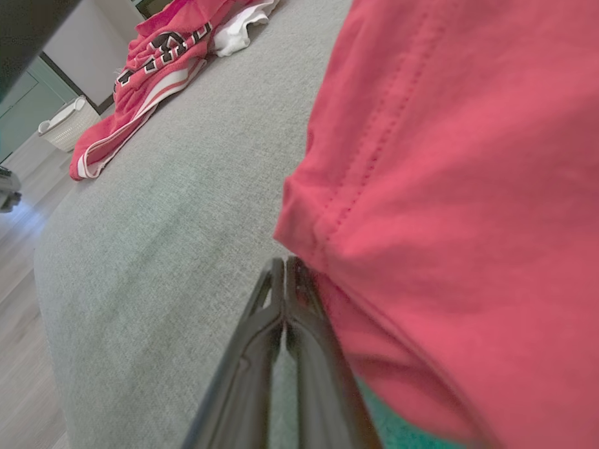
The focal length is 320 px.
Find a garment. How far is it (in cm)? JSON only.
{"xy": [169, 46], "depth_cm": 31.2}
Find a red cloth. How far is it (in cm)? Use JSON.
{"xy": [488, 210], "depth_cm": 6.4}
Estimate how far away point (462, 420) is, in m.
0.07
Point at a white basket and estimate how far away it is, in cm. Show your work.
Position in the image: (75, 118)
Edge pixels: (50, 141), (92, 107)
Apparent size = √((92 - 50)² + (141 - 107)²) = 54 px
Actual size ≈ 28.7 cm
Depth = focal length × actual size / apparent size = 320 × 28.7 / 54 = 170.1 cm
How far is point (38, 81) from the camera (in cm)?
243.4
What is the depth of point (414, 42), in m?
0.08
